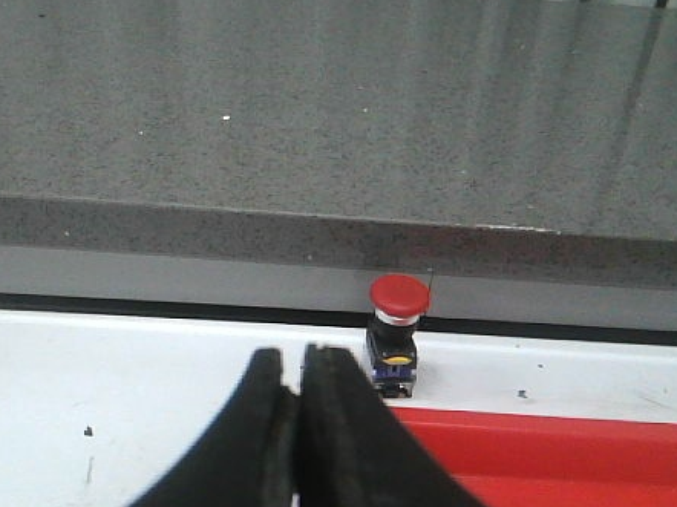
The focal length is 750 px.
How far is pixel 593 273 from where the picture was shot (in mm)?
535

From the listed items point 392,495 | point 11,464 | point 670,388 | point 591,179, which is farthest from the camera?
point 591,179

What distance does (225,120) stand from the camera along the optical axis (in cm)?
62.7

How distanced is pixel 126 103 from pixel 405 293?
31.9 centimetres

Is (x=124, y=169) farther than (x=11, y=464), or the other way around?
(x=124, y=169)

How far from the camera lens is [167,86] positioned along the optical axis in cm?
68.4

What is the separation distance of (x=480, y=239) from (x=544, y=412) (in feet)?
0.395

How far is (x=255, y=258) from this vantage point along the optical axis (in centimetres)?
52.5

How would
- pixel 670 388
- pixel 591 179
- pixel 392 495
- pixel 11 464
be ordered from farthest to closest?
pixel 591 179
pixel 670 388
pixel 11 464
pixel 392 495

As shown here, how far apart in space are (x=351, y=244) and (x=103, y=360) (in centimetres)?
18.6

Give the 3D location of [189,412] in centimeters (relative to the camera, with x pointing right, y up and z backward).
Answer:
(-9.4, -10.0, -47.3)

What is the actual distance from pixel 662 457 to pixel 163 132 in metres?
0.417

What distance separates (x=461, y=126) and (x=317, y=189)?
0.185m

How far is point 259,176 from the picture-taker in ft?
1.791

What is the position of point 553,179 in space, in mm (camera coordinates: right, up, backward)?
(164, 57, -583)

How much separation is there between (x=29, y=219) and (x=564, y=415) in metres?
0.379

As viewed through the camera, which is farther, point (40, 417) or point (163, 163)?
point (163, 163)

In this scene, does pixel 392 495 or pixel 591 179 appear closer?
pixel 392 495

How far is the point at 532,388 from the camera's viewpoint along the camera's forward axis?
1.715 feet

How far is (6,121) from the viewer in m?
0.587

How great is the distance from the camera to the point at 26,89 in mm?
649

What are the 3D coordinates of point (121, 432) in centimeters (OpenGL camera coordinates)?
(-13.1, -10.8, -45.5)

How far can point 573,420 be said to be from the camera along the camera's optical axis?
452 mm
